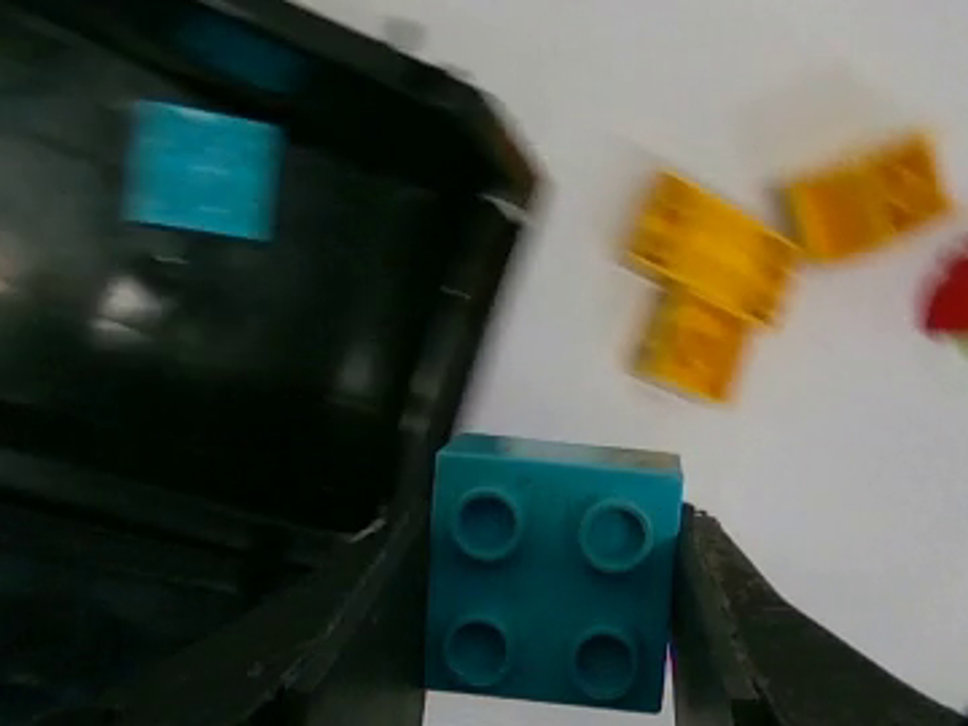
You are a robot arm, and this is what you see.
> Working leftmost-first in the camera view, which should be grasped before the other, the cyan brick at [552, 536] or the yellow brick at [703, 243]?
The cyan brick.
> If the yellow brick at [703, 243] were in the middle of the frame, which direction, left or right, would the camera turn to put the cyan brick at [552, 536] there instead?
Left.
